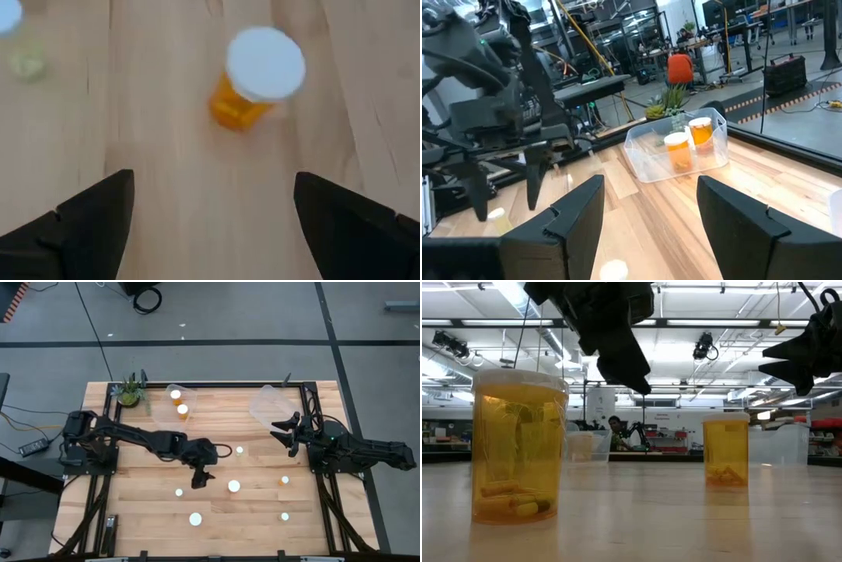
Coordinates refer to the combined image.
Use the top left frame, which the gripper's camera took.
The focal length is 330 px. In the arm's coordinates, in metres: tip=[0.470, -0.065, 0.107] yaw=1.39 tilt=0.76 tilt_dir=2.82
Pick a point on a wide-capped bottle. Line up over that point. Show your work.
Wide-capped bottle: at (254, 81)
Spot straight below the gripper: (186, 227)
Error right in the picture ≈ 0.028 m
Error up in the picture ≈ 0.067 m
Picture right, in the arm's axes = (cos(yaw), sin(yaw)) = (cos(1.39), sin(1.39)) = (0.180, 0.984)
Picture up, in the arm's axes = (-sin(yaw), cos(yaw)) = (-0.984, 0.180)
Move = error right × picture right + error up × picture up = 0.028 × (0.180, 0.984) + 0.067 × (-0.984, 0.180) = (-0.061, 0.040) m
Goal = tip + move = (0.470, -0.065) + (-0.061, 0.040) = (0.409, -0.025) m
Length of the move = √((-0.061)² + 0.040²) = 0.073 m
Lined up before the move (within 0.02 m)? 0.073 ≥ 0.02, so no
